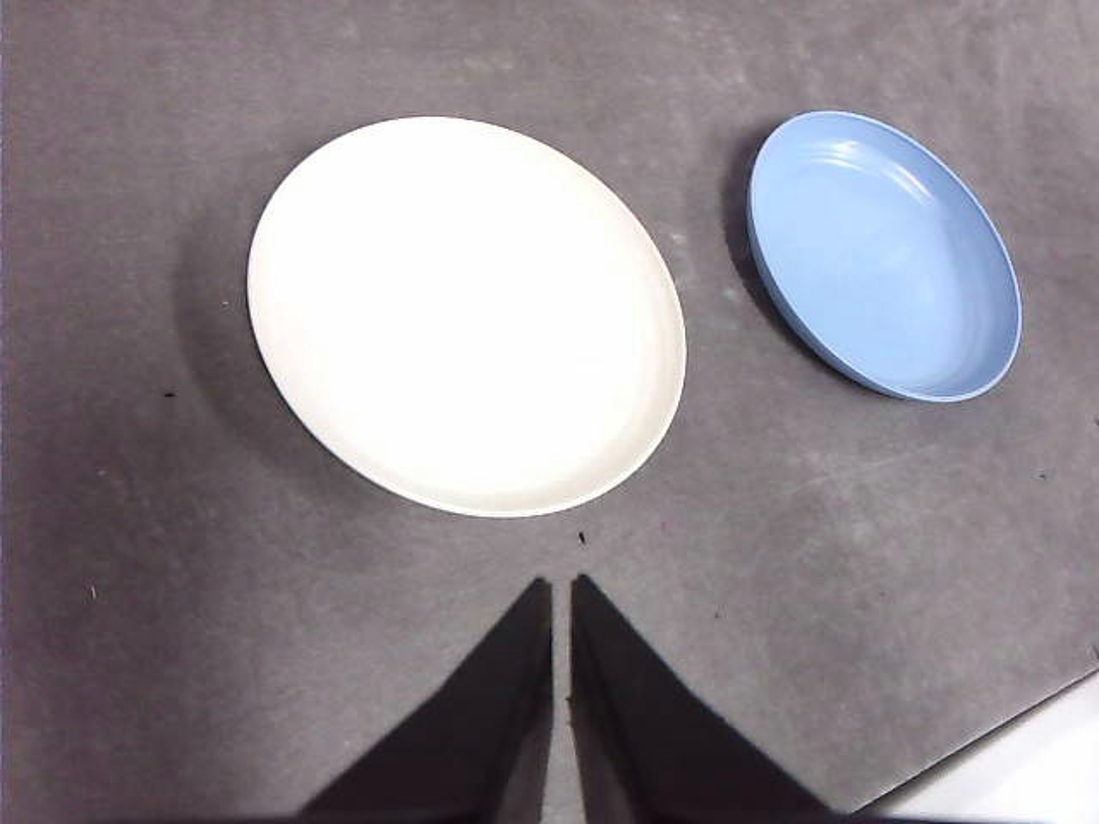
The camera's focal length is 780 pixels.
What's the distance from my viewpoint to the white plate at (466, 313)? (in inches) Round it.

15

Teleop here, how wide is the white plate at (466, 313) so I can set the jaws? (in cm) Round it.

20

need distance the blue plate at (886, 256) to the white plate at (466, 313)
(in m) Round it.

0.29

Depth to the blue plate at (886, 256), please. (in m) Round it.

0.50

